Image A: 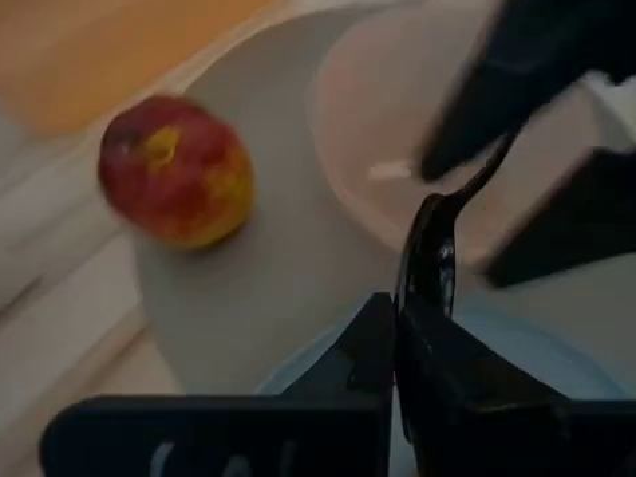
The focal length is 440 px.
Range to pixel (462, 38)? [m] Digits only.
0.288
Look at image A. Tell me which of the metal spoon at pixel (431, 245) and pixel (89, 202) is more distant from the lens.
pixel (89, 202)
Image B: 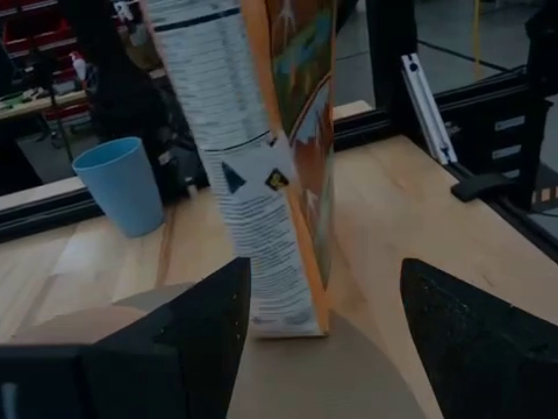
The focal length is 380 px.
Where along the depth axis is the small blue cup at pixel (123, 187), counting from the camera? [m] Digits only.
0.432
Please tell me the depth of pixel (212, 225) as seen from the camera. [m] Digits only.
0.453
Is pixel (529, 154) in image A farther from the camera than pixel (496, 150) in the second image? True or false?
false
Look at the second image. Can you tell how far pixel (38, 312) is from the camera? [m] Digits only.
0.389
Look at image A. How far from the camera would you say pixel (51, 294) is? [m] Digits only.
0.261
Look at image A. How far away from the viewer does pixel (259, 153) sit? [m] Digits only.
0.305
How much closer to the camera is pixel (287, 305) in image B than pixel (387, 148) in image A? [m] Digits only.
0.058
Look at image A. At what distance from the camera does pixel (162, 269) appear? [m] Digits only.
0.268
